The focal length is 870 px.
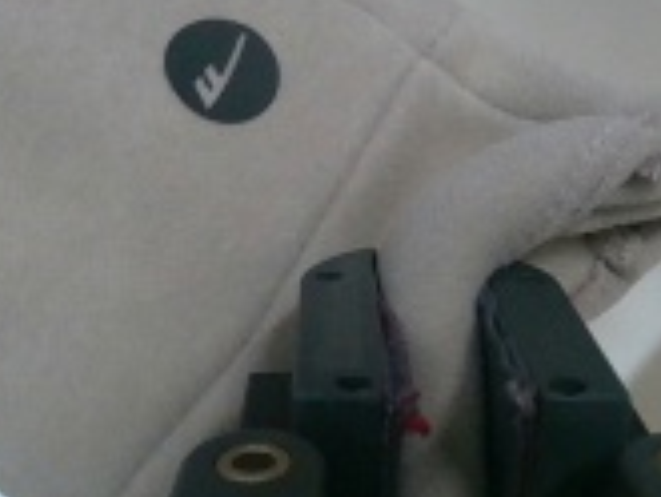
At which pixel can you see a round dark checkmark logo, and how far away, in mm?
(222, 70), 139 mm

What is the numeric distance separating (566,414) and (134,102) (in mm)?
87

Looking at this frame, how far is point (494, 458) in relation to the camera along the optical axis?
8.6 centimetres

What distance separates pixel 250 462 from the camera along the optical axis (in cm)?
7.4

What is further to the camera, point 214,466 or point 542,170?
point 542,170

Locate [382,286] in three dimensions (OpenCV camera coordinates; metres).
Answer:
(0.006, 0.005, 0.105)

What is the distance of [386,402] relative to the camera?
7.7 centimetres

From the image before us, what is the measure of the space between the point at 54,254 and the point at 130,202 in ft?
0.043

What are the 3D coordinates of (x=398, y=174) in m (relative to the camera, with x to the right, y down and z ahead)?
(0.010, -0.010, 0.126)

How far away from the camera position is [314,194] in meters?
0.125

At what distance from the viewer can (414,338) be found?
0.098 meters

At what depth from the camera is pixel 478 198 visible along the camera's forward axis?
0.110 meters

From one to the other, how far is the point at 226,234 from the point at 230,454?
2.06 inches

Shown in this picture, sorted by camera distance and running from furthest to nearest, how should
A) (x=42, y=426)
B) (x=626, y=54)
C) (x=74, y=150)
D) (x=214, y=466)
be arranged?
(x=626, y=54) → (x=74, y=150) → (x=42, y=426) → (x=214, y=466)

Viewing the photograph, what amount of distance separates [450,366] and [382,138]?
4.6 cm

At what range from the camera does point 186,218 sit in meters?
0.124

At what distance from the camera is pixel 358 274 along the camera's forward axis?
105 mm

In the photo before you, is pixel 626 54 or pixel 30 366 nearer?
pixel 30 366
